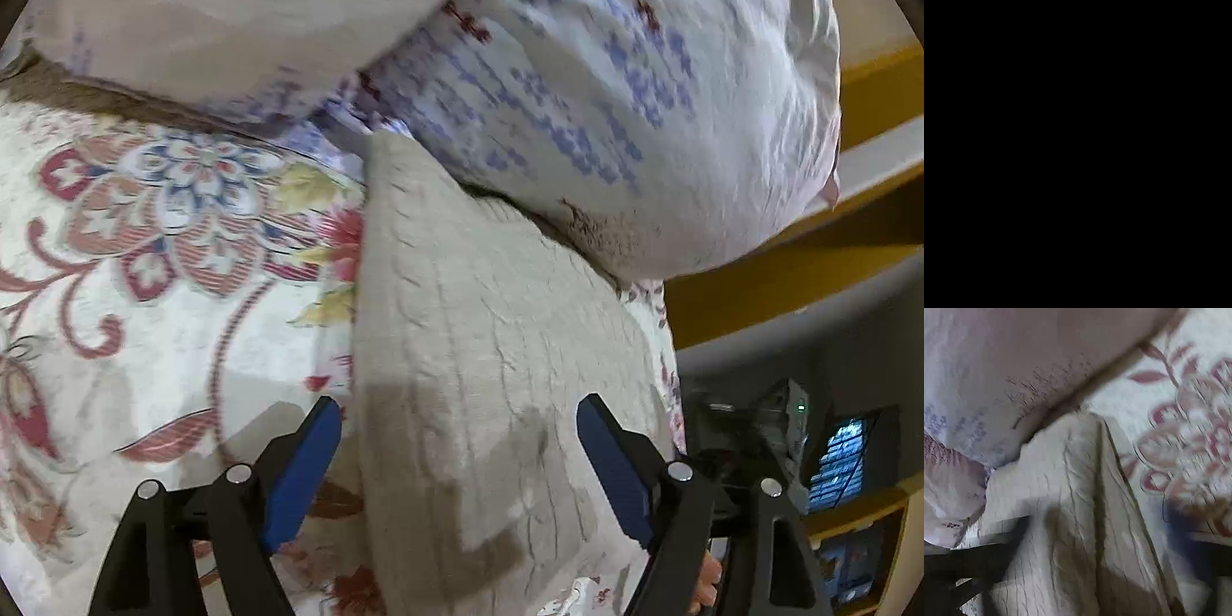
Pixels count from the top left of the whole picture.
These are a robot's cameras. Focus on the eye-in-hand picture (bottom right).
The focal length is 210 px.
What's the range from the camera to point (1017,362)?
160 mm, roughly.
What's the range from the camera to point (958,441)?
250 mm, roughly.
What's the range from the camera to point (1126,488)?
160 mm, roughly.
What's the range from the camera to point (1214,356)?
124 mm, roughly.
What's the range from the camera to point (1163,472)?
141 mm, roughly.
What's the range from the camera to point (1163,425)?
150 mm, roughly.
